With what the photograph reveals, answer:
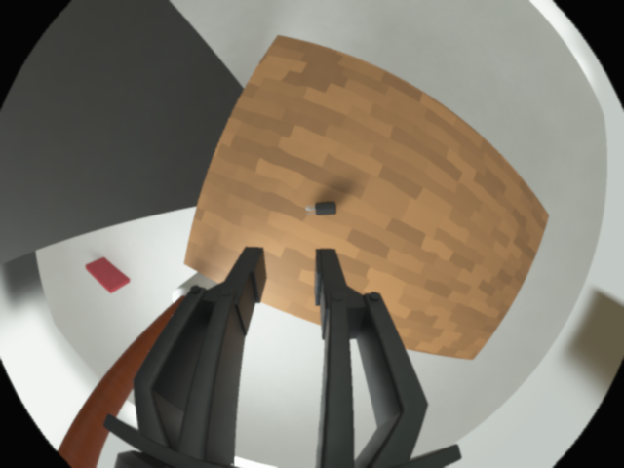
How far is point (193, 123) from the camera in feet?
1.867

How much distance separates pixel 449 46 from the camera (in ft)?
2.489

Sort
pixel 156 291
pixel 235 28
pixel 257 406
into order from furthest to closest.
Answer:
pixel 257 406 > pixel 156 291 > pixel 235 28

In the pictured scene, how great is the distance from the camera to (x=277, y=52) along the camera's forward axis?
0.314 meters

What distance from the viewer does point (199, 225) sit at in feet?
1.310

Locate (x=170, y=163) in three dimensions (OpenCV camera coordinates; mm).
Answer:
(-472, -235, 554)

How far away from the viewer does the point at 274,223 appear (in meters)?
0.394

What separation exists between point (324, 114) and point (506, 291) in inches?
27.48

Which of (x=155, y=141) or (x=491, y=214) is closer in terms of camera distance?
(x=491, y=214)

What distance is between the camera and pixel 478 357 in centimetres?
128.0

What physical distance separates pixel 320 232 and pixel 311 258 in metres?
0.056

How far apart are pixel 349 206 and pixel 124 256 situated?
170.9cm

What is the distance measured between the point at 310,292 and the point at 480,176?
470mm

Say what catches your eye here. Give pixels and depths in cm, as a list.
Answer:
- charger (323, 208): 34.8 cm

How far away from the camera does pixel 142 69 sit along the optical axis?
25.5cm

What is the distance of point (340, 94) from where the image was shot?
33.6cm

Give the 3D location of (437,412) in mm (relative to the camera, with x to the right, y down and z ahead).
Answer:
(1489, 2126, 1494)

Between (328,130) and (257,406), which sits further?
(257,406)
